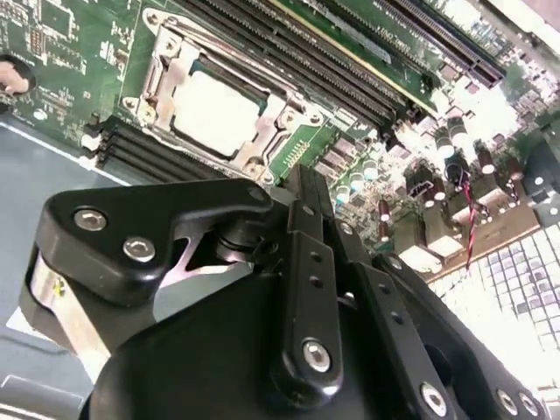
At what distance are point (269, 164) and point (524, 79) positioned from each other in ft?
0.444

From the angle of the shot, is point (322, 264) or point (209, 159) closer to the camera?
point (322, 264)

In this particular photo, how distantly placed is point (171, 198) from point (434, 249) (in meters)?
0.172

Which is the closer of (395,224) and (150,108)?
(150,108)

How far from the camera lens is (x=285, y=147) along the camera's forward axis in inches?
8.12

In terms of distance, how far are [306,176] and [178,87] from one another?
91 millimetres

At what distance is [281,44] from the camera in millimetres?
161

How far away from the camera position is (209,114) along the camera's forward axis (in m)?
0.190

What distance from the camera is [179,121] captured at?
198mm

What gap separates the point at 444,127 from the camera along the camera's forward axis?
179mm

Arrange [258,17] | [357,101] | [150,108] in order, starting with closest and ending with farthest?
[258,17]
[357,101]
[150,108]

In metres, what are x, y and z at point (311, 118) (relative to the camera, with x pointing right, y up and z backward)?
(0.018, 0.049, -0.189)

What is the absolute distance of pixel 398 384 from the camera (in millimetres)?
64

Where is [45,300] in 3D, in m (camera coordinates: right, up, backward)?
(-0.051, -0.020, -0.076)

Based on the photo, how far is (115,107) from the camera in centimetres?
20.8

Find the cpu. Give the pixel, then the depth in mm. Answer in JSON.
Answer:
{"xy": [218, 108], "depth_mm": 187}

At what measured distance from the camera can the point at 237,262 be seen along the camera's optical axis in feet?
0.361

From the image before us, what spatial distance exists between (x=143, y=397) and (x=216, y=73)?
15.8cm
